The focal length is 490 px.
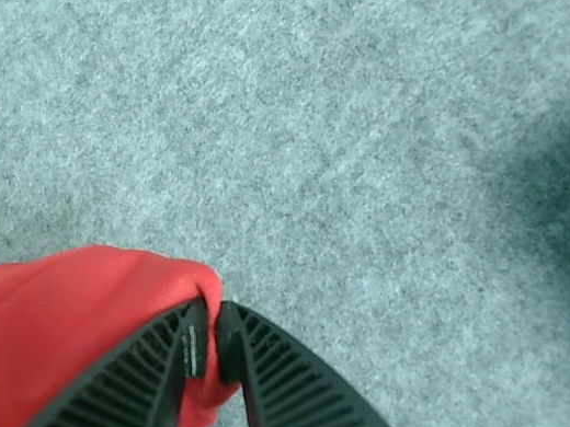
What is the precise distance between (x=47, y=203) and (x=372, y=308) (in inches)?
5.21

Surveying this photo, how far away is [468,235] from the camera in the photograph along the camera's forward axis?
16.5cm

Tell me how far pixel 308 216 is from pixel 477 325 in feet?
0.215

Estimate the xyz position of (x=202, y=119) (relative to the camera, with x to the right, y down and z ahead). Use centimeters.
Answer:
(-3.2, -3.6, 19.1)

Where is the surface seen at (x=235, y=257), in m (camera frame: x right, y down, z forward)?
(-0.018, 0.016, 0.177)

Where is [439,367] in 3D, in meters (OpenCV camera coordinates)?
(0.049, 0.049, 0.158)

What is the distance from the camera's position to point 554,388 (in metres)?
0.152

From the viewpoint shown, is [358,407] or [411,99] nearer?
[358,407]

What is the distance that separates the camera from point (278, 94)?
0.188 meters

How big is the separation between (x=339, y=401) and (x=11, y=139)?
0.183 m

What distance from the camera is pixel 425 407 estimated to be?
15.6 cm

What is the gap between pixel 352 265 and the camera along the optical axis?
0.555 ft

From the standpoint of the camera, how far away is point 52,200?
0.196 meters

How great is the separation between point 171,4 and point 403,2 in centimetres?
9.3

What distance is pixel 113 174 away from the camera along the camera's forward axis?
19.3 cm

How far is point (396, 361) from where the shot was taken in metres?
0.160

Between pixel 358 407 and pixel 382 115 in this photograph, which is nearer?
pixel 358 407

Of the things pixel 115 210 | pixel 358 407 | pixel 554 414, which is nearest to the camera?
pixel 358 407

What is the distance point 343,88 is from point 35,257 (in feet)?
0.444

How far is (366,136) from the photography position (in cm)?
17.8

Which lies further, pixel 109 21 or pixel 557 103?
pixel 109 21

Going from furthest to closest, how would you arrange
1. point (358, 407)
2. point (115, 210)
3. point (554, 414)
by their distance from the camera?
1. point (115, 210)
2. point (554, 414)
3. point (358, 407)

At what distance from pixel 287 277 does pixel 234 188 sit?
0.127ft
